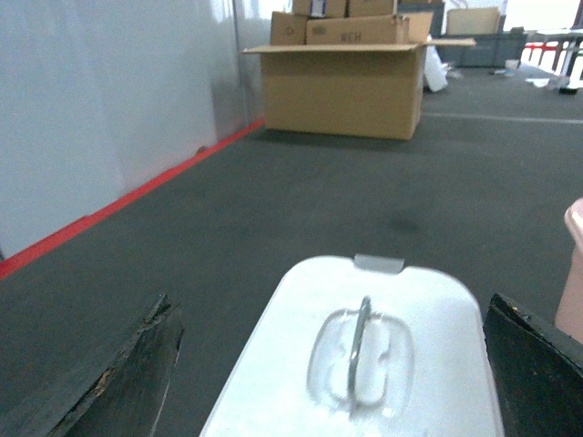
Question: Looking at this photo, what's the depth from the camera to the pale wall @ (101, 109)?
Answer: Around 718mm

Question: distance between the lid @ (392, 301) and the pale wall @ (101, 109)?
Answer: Around 659mm

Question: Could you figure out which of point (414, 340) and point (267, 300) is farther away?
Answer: Point (267, 300)

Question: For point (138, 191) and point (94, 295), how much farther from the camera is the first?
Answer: Around 330mm

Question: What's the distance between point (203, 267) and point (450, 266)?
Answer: Around 350mm

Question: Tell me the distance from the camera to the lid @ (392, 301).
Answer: Around 427mm

